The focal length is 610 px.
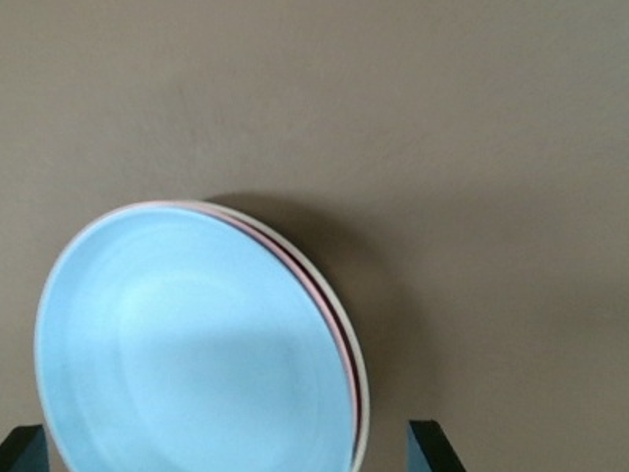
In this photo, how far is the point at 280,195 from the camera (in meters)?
0.325

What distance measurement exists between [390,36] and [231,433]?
227 mm

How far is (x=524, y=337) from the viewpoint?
0.962ft

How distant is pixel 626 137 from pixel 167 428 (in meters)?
0.283

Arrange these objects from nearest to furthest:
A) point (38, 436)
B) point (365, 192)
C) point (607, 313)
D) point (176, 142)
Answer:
point (38, 436)
point (607, 313)
point (365, 192)
point (176, 142)

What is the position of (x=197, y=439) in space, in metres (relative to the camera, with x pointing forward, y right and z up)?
(0.350, -0.068, -0.117)

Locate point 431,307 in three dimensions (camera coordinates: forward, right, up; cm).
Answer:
(30.6, 5.7, -3.5)

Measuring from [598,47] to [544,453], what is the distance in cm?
18.6

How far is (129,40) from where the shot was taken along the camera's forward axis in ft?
1.118

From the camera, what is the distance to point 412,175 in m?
0.300

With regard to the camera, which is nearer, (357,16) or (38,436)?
(38,436)

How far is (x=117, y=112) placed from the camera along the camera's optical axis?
351 mm

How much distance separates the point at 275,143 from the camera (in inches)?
12.68

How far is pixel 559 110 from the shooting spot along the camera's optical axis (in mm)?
272

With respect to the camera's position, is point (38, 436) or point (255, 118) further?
point (255, 118)

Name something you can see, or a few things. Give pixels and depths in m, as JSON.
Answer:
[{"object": "blue plate", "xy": [194, 383], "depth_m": 0.345}]

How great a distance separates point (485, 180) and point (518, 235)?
0.029 m

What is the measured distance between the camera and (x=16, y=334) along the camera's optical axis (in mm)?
406
